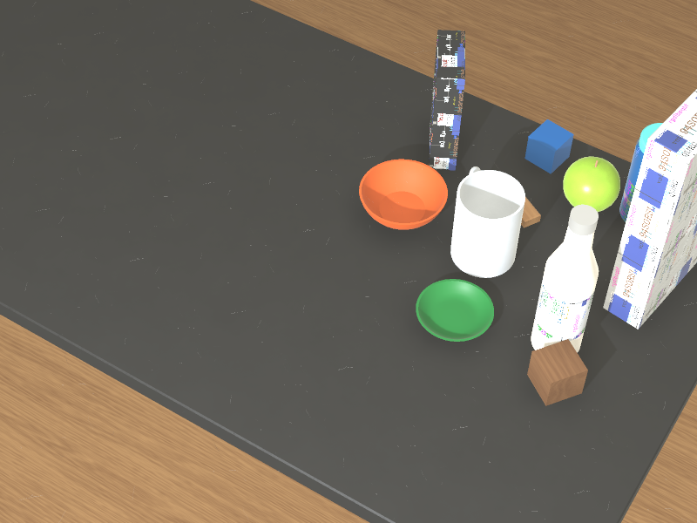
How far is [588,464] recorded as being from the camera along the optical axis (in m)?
1.49

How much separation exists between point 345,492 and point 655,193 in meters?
0.47

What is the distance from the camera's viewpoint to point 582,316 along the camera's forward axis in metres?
1.52

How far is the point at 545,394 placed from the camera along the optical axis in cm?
152.5

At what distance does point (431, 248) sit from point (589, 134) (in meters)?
1.50

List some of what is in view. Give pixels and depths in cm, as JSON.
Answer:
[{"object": "cube", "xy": [549, 146], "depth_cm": 174.2}, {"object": "mug", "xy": [484, 236], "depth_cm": 159.4}]

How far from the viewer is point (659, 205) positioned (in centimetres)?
144.7

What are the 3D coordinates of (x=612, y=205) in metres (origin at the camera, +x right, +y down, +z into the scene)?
(0.347, -0.074, 1.735)

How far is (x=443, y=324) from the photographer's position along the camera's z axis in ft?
5.26

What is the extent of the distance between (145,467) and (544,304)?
1.22 m

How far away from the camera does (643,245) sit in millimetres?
1506

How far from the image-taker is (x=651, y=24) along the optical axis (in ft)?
10.95

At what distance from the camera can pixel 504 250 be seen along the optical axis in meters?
1.62

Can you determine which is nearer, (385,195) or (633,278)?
(633,278)

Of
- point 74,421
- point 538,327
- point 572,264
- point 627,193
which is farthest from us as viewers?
point 74,421

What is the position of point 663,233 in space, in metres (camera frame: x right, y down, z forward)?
(0.351, -0.032, 1.470)

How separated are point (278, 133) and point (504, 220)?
39.0 cm

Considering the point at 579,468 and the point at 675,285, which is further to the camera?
the point at 675,285
